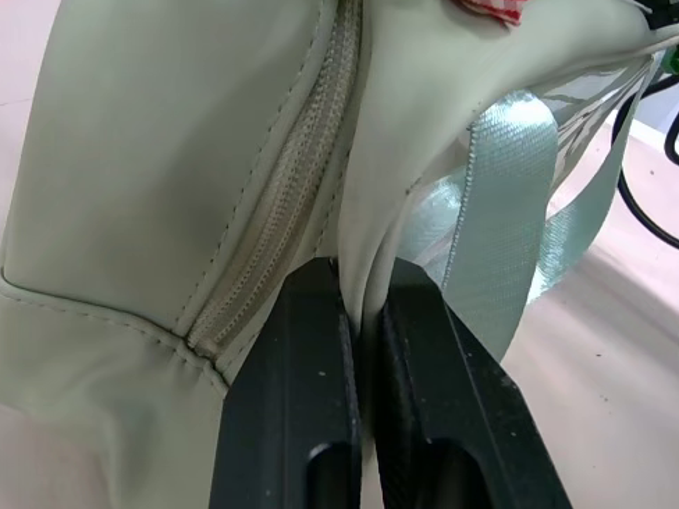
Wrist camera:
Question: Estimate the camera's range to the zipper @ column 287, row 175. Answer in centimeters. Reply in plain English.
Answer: Measured from the camera, the zipper @ column 287, row 175 is 9.5cm away.

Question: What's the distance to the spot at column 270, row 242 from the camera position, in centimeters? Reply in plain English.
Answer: The spot at column 270, row 242 lies at roughly 10.0cm from the camera.

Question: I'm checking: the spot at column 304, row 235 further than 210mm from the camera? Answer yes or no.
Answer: No

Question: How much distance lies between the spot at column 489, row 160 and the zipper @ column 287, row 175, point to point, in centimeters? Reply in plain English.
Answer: The spot at column 489, row 160 and the zipper @ column 287, row 175 are 3.4cm apart.

